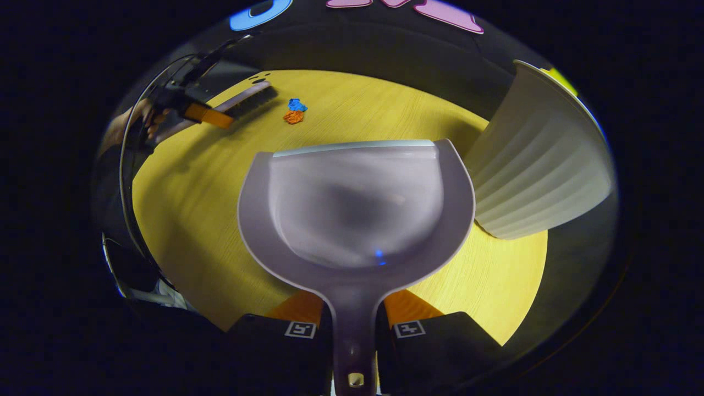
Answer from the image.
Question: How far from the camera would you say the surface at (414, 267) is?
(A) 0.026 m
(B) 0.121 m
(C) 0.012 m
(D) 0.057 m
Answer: B

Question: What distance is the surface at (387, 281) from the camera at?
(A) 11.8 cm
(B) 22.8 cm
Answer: A

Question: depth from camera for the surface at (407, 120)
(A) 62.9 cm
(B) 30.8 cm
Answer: B

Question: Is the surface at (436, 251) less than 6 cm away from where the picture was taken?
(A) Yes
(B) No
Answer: B

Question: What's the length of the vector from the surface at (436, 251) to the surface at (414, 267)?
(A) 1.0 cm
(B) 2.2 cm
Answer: B

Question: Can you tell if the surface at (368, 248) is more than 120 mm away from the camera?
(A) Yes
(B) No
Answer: A

